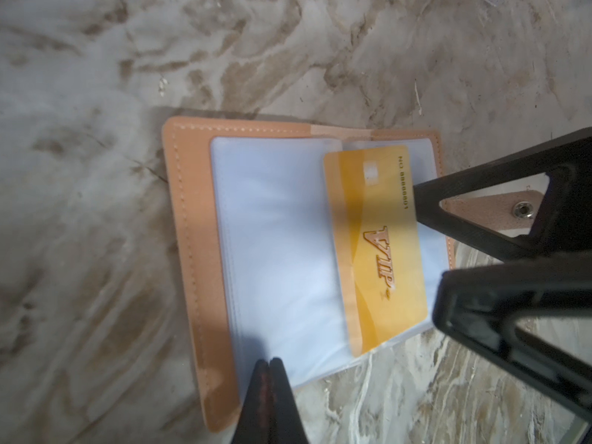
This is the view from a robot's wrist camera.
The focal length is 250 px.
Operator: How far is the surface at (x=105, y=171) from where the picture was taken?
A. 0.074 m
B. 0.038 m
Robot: A.
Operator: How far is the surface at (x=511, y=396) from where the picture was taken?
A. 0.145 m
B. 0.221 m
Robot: B.
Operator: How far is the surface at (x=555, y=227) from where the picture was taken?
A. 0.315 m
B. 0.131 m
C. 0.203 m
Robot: B.
